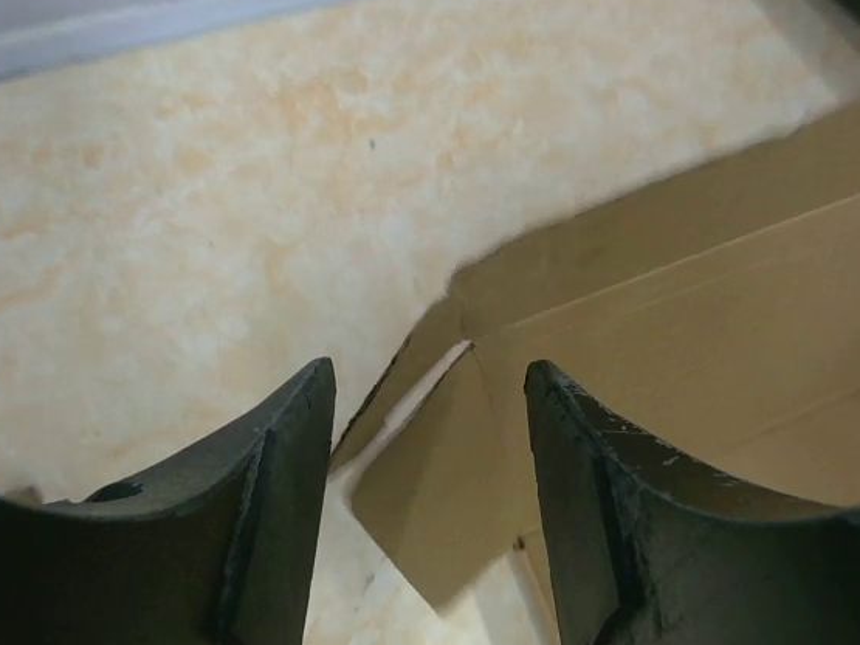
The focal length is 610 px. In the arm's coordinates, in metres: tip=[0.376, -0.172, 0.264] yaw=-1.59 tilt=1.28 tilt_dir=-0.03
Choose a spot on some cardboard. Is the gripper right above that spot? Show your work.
Cardboard: at (733, 304)
Going straight down, the gripper lands at: (431, 487)
Offset right in the picture ≈ 0.105 m
Offset up in the picture ≈ 0.042 m
Picture right, in the arm's axes = (cos(yaw), sin(yaw)) = (cos(-1.59), sin(-1.59)) = (-0.019, -1.000)
Picture up, in the arm's axes = (-sin(yaw), cos(yaw)) = (1.000, -0.019)
Move = offset right × picture right + offset up × picture up = 0.105 × (-0.019, -1.000) + 0.042 × (1.000, -0.019) = (0.040, -0.106) m
New position = tip + move = (0.376, -0.172) + (0.040, -0.106) = (0.416, -0.278) m
Distance to move = √(0.040² + (-0.106)²) = 0.113 m
Lined up (within 0.02 m)? 0.113 ≥ 0.02, so no
